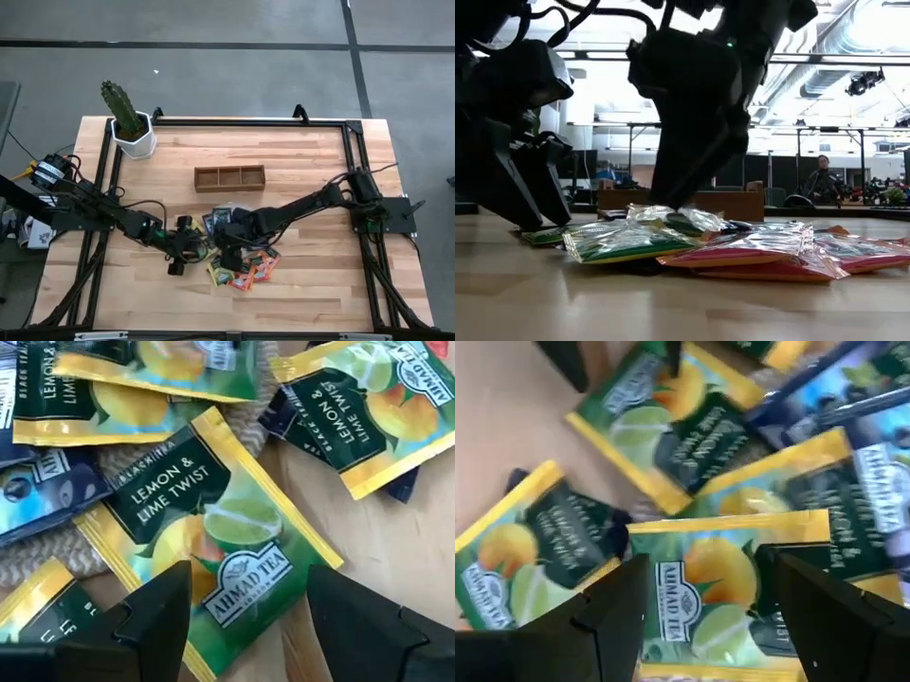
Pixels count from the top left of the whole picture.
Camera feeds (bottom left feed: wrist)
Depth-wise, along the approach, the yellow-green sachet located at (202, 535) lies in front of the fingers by 0.014 metres.
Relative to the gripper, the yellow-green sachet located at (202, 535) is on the left.
